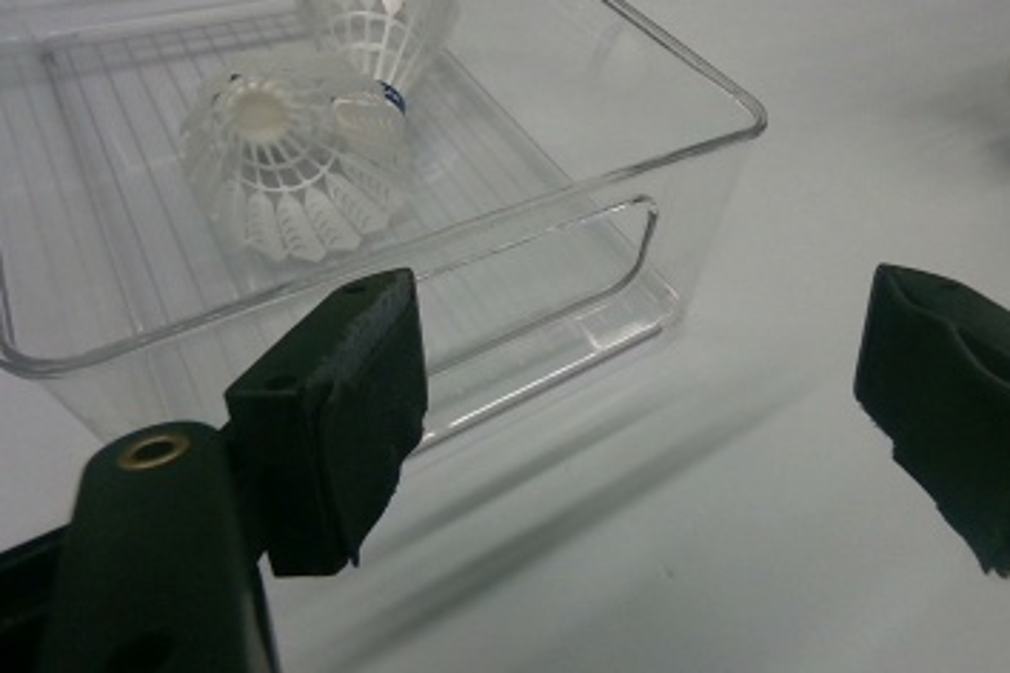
Q1. how wide is the white shuttlecock at (295, 124), more than 100 mm? Answer yes or no.
A1. no

Q2. please estimate depth for the white shuttlecock at (295, 124)
Use mm. No need to be exact. Tell me briefly.
A2. Somewhere near 215 mm.

